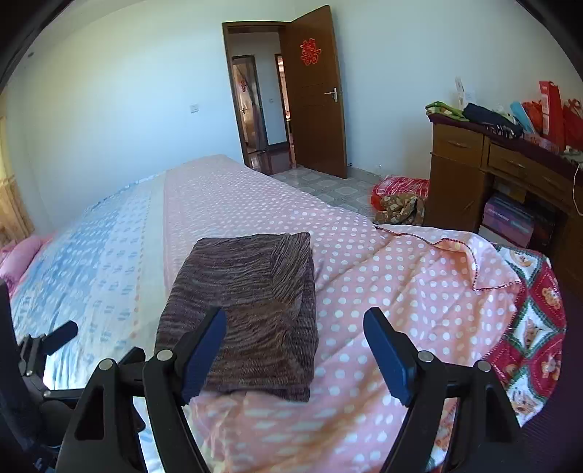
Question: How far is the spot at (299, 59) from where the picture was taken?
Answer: 1.88 metres

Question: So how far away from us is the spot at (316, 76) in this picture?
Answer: 1.85 metres

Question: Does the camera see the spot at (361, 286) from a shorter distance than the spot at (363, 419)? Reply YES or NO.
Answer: NO

